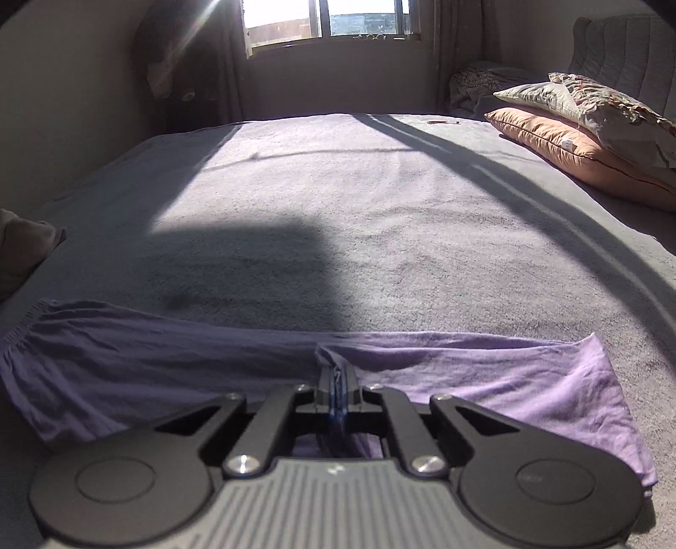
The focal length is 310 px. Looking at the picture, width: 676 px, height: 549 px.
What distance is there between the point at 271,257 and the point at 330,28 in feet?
8.018

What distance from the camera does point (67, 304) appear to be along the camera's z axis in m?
0.244

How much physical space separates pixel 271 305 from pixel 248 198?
26.3 cm

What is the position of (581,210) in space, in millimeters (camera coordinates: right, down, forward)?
(385, -136, 371)

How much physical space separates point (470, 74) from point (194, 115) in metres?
1.879

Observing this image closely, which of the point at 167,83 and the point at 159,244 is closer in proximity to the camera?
the point at 159,244

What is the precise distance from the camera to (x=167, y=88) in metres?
1.594

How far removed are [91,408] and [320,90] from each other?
92.93 inches

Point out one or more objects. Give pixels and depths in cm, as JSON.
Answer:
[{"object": "grey bed cover", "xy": [338, 211], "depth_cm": 38.0}]

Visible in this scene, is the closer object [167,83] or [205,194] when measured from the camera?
[205,194]

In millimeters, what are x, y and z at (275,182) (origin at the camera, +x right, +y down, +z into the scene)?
(-101, -190, 494)

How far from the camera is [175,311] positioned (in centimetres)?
24.9

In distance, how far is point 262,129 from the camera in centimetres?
102.1

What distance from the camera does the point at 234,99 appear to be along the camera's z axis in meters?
1.906

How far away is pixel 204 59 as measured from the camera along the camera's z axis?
1.615 metres

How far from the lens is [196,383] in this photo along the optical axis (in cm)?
18.4

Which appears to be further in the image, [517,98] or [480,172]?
[517,98]

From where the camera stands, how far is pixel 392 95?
1.881m
